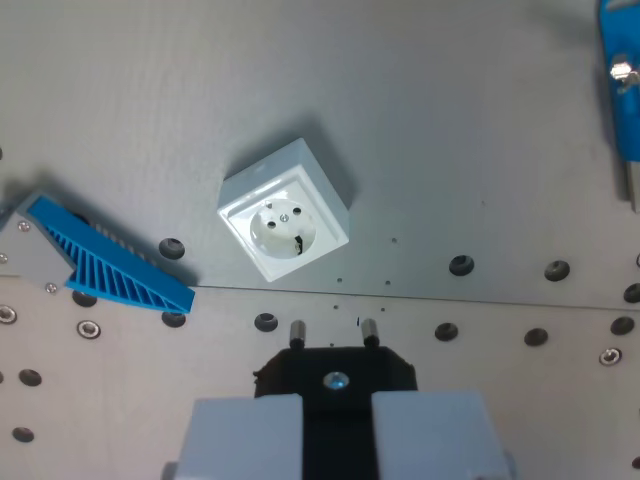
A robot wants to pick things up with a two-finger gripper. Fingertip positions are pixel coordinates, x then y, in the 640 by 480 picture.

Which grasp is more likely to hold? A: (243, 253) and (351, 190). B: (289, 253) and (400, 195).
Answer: A

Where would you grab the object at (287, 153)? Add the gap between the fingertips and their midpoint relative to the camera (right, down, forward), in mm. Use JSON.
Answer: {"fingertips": [[225, 230], [348, 184]], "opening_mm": 87, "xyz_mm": [-25, -24, 394]}

